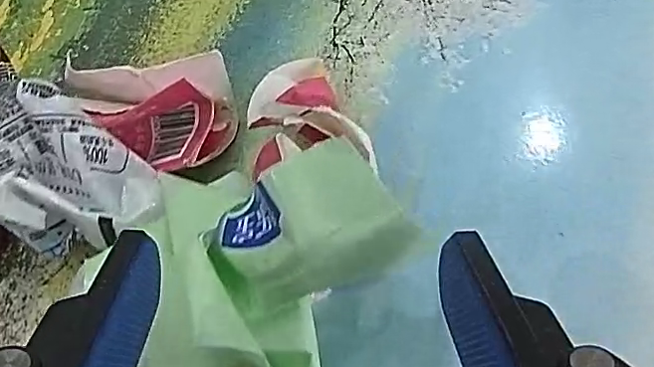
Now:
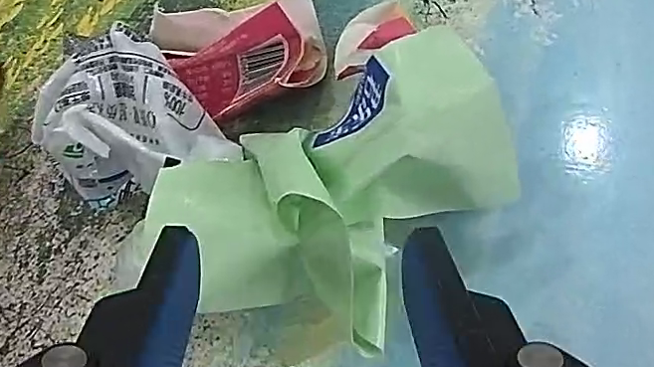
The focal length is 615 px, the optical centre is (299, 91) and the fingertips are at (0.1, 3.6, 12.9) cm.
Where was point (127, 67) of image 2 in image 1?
[42, 128]
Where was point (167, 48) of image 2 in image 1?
[85, 98]
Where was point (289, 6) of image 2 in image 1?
[198, 71]
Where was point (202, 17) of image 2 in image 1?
[115, 75]
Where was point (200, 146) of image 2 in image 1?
[130, 192]
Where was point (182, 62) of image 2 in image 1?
[97, 117]
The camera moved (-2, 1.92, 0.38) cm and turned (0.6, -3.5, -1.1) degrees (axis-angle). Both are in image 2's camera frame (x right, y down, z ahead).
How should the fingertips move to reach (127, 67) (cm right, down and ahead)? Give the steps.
In image 1: (42, 128)
Lens distortion: large, but it mostly cancels out here
Corrected for the turn = (42, 128) rotated by (-0.6, 3.5, 1.1) degrees = (84, 129)
Disparity in y = 129 - 67 = 62 px
Pixels from centre = 129 - 91 = 38 px
Depth = (focal length * move down - pixels from centre * move ahead) / disparity = (615 * 1.92 - 38 * 0.38) / 62 = (1180.8 - 14.44) / 62 = 1166.36 / 62 = 18.8 cm
Right of the camera = (x - centre x) * depth / focal length = (127 - 299) * 18.8 / 615 = -5.3 cm
Down from the camera = (y - centre y) * depth / focal length = (67 - 91) * 18.8 / 615 = -0.7 cm
Offset = (right, down, depth) - fingertips = (-5.3, -0.7, 18.8) - (0.1, 3.6, 12.9) = (-5.4, -4.3, 5.9) cm
Would the fingertips close on that exact spot? no
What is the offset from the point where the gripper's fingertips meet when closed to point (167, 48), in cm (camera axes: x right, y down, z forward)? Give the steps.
In image 1: (85, 98)
Lens distortion: small
Corrected for the turn = (85, 98) rotated by (-0.6, 3.5, 1.1) degrees = (126, 101)
Disparity in y = 101 - 48 = 53 px
Pixels from centre = 101 - 91 = 10 px
Depth = (focal length * move down - pixels from centre * move ahead) / disparity = (615 * 1.92 - 10 * 0.38) / 53 = (1180.8 - 3.8) / 53 = 1177 / 53 = 22.2 cm
Right of the camera = (x - centre x) * depth / focal length = (167 - 299) * 22.2 / 615 = -4.8 cm
Down from the camera = (y - centre y) * depth / focal length = (48 - 91) * 22.2 / 615 = -1.6 cm
Offset = (right, down, depth) - fingertips = (-4.8, -1.6, 22.2) - (0.1, 3.6, 12.9) = (-4.9, -5.2, 9.3) cm
Would the fingertips close on that exact spot? no
